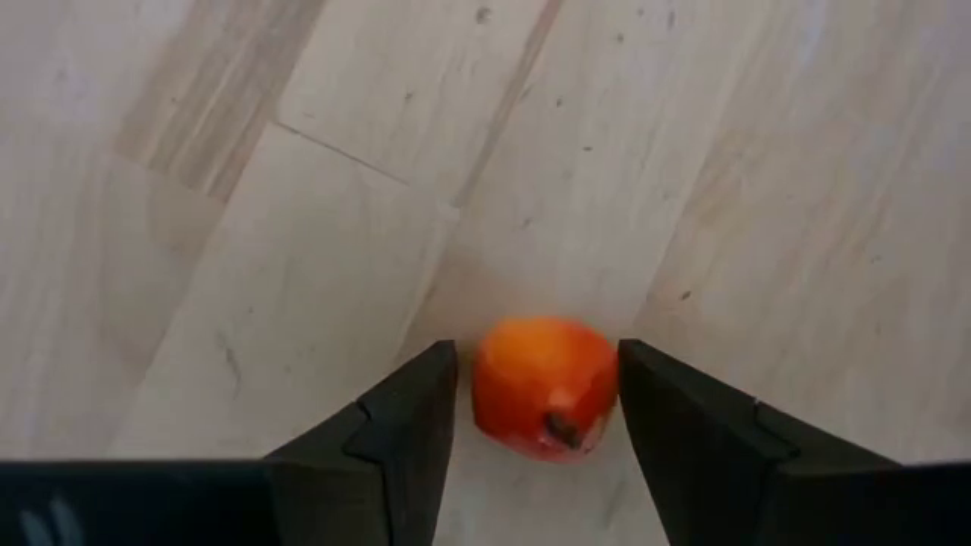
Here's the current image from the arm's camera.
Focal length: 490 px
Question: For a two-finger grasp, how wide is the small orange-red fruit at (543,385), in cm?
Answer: 2.9 cm

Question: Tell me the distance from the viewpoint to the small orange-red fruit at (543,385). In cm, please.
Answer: 9.2 cm

